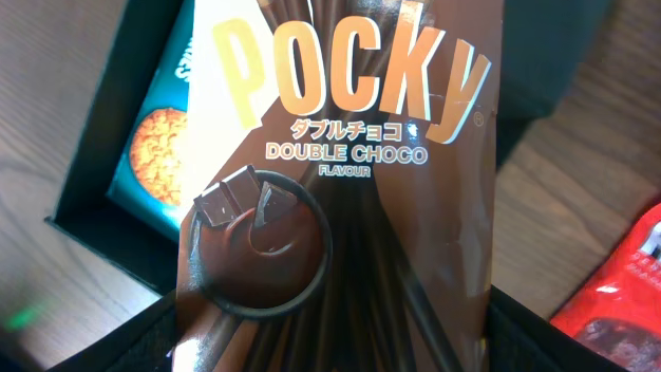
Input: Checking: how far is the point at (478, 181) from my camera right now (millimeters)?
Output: Its depth is about 80 millimeters.
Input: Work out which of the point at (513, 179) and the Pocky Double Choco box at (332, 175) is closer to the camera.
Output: Looks like the Pocky Double Choco box at (332, 175).
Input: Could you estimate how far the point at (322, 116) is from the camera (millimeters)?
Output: The camera is 79 millimeters from the point at (322, 116).
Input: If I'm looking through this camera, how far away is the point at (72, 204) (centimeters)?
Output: It's 20.3 centimeters away.
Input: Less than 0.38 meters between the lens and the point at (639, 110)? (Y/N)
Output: Y.
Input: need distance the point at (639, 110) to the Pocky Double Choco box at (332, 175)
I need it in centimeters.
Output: I get 22.3 centimeters.
